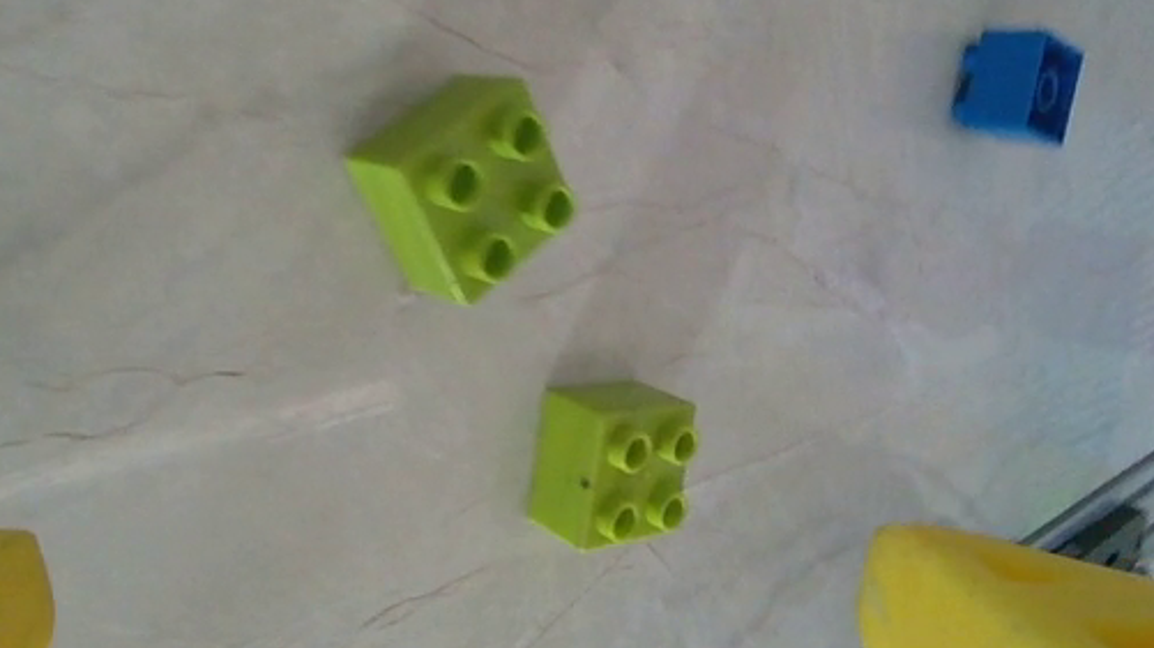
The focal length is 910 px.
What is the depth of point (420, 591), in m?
0.20
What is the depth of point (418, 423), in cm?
18.9
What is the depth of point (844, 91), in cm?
25.9
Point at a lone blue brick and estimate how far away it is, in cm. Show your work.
Location: (1016, 86)
Edges: (1004, 137), (1028, 32)
Size in the image = √((1028 − 1004)² + (137 − 32)²) = 108 px
Actual size ≈ 3.3 cm
Depth = focal length × actual size ÷ size in the image = 910 × 3.3 ÷ 108 = 27.8 cm
